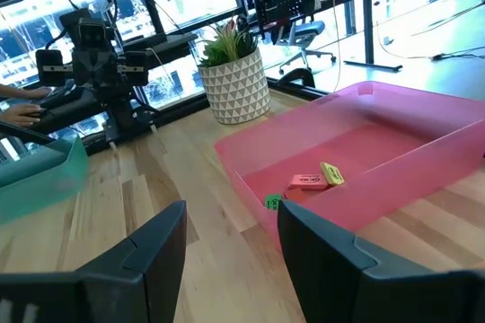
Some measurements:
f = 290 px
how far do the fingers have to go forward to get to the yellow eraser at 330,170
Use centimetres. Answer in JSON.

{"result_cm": 23.8}

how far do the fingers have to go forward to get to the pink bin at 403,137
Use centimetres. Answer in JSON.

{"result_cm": 28.6}

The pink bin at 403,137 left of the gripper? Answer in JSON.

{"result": false}

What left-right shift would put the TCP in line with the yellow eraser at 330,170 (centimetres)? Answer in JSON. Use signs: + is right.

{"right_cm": 13.9}

